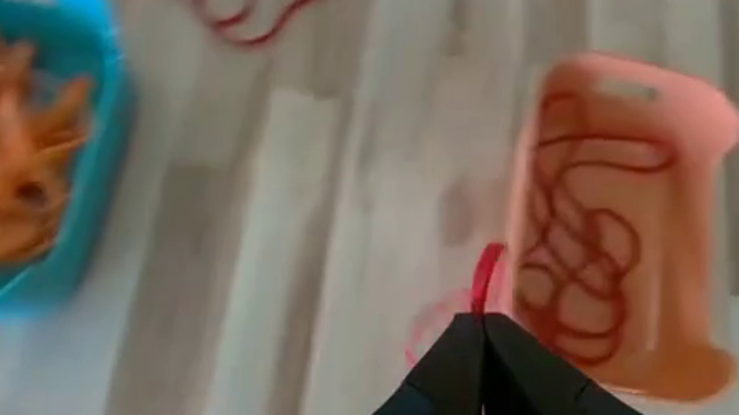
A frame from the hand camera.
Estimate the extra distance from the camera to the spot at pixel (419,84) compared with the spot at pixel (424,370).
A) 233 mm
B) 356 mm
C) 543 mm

A) 233 mm

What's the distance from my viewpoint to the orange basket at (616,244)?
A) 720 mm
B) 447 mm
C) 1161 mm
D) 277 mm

D) 277 mm

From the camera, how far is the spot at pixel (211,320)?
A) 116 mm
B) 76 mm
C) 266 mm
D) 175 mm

C) 266 mm

